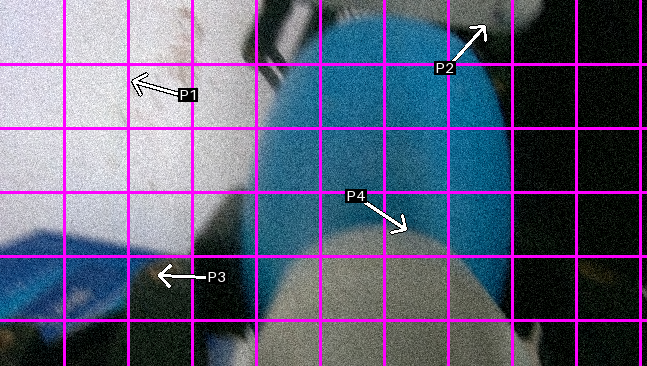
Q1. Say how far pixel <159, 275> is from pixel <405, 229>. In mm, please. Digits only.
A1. 51

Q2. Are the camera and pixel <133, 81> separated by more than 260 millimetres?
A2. Yep

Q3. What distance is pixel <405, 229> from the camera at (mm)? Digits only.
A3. 63

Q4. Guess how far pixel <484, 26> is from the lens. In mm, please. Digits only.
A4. 102

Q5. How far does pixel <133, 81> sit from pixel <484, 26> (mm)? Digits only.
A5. 339

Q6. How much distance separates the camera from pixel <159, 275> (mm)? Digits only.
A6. 69

